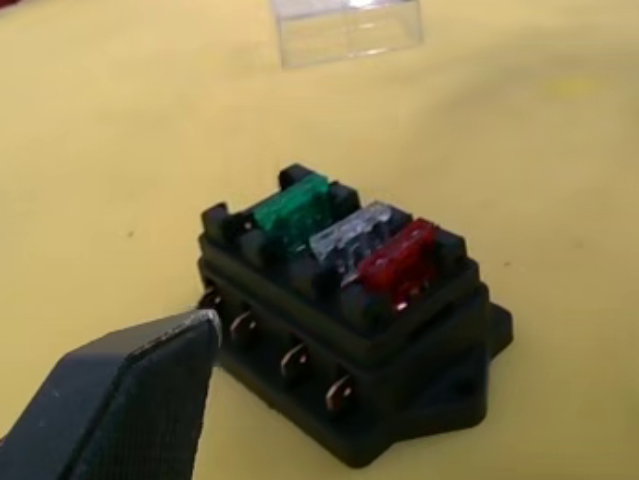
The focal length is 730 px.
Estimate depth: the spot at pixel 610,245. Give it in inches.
Its depth is about 7.5 inches.
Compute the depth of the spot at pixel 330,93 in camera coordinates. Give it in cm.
Its depth is about 30.8 centimetres.
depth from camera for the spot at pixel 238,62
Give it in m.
Its depth is about 0.349 metres.
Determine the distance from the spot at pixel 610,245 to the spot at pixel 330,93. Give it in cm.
It comes to 15.1 centimetres.
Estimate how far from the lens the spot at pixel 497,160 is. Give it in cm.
Looks like 23.9 centimetres.
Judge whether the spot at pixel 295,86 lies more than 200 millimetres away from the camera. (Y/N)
Y
